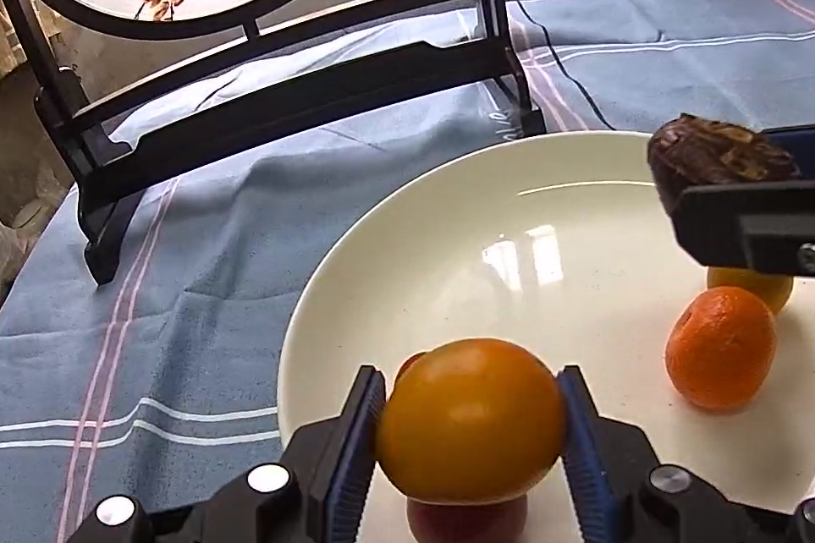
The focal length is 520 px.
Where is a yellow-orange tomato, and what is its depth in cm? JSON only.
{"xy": [472, 423], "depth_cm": 9.4}
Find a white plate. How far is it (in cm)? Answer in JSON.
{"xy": [542, 244], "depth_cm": 26.4}
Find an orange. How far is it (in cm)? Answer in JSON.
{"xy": [721, 343], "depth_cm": 16.2}
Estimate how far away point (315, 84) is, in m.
0.356
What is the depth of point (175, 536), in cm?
6.5
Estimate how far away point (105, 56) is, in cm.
89.2
